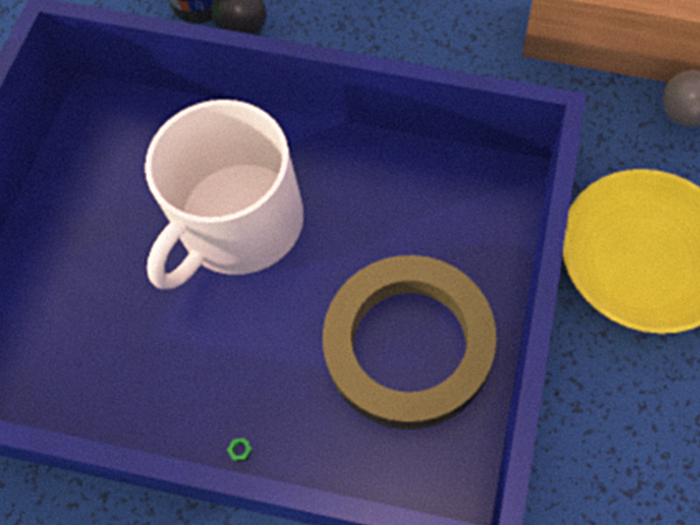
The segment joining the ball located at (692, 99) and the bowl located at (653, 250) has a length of 11.6 centimeters.
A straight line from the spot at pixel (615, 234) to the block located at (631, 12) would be 16.0 centimeters long.
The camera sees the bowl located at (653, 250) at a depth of 57.3 centimeters.
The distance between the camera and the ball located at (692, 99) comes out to 58.1 centimeters.
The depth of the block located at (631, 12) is 57.4 centimeters.
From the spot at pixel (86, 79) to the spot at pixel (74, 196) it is 10.4 centimeters.
